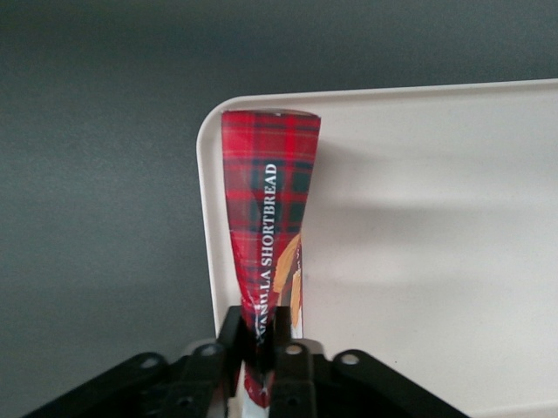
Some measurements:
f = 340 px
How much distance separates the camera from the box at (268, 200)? 0.128 metres
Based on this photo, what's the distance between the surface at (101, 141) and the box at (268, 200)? 0.163 metres
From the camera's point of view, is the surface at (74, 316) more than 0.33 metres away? No
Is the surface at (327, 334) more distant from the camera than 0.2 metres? Yes
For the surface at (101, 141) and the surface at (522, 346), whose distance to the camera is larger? The surface at (522, 346)
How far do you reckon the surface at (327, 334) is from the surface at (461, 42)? 0.237 metres
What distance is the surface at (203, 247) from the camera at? 0.243 metres
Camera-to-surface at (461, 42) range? 0.243 metres
